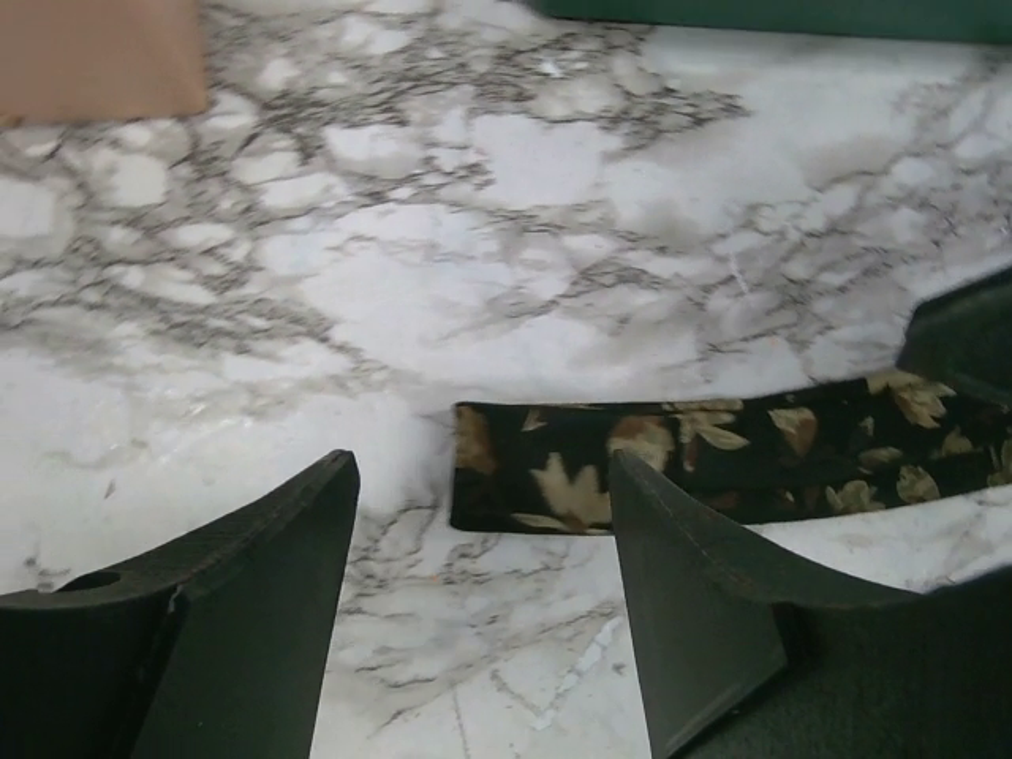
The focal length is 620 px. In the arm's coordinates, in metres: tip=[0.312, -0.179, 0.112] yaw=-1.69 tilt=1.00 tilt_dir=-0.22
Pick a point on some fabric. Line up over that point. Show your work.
Fabric: at (883, 441)
Spot straight below the gripper: (462, 464)
Offset right in the picture ≈ 0.177 m
Offset up in the picture ≈ 0.009 m
Picture right, in the arm's axes = (cos(yaw), sin(yaw)) = (cos(-1.69), sin(-1.69)) = (-0.119, -0.993)
Picture up, in the arm's axes = (-sin(yaw), cos(yaw)) = (0.993, -0.119)
Move = offset right × picture right + offset up × picture up = 0.177 × (-0.119, -0.993) + 0.009 × (0.993, -0.119) = (-0.012, -0.177) m
New position = tip + move = (0.312, -0.179) + (-0.012, -0.177) = (0.300, -0.356) m
Distance to move = √((-0.012)² + (-0.177)²) = 0.177 m
Lined up to begin with (within 0.02 m)? 0.177 ≥ 0.02, so no
